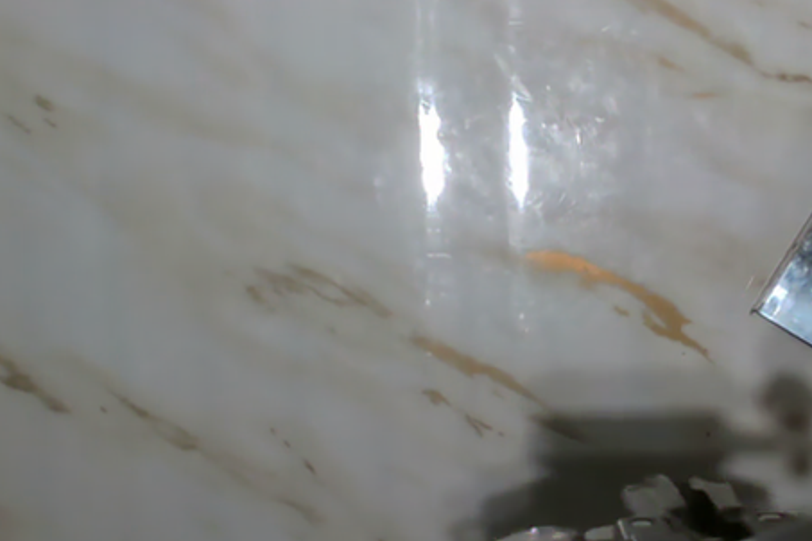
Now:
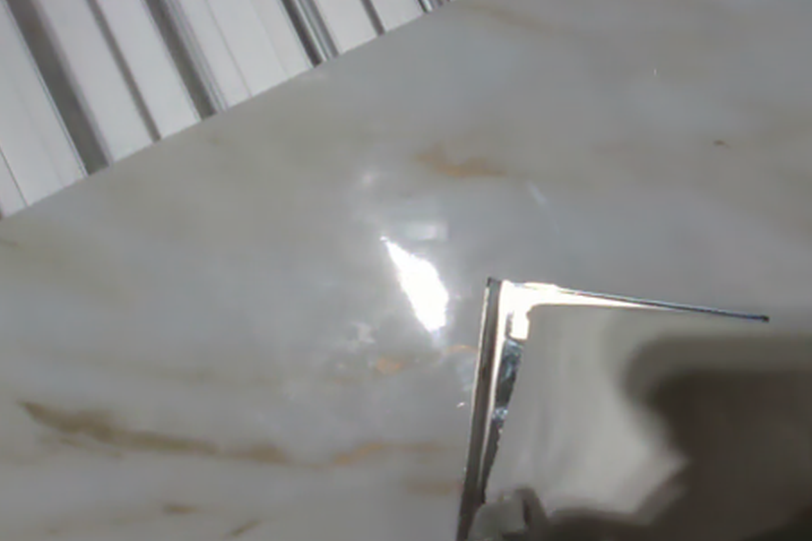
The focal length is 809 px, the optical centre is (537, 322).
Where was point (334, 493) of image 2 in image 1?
[769, 98]
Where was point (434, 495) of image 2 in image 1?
out of view
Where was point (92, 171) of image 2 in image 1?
out of view
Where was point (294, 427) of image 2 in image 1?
[764, 43]
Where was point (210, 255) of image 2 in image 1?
out of view
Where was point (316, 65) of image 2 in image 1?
out of view
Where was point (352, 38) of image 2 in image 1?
out of view
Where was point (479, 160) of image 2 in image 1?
out of view
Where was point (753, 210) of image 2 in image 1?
out of view
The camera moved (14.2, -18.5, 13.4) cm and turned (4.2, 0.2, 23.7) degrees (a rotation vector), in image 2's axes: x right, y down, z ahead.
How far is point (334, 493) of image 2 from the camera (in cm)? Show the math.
Same point in image 1: (769, 98)
Lens distortion: small
Without the rotation = (769, 98) rotated by (-4.2, -0.2, -23.7) degrees = (666, 88)
Disparity in y = 88 - 493 = -405 px
Pixels from centre = 88 - 322 = -234 px
Depth = (focal length × move down - pixels from centre × move ahead) / disparity = (809 × (-18.5) - (-234) × 13.4) / (-405) = (-14966.5 - (-3135.6)) / (-405) = -11830.9 / (-405) = 29.2 cm
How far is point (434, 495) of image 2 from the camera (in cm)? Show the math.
Same point in image 1: out of view, so can't triangulate
Depth by eye ≈ 29.4 cm
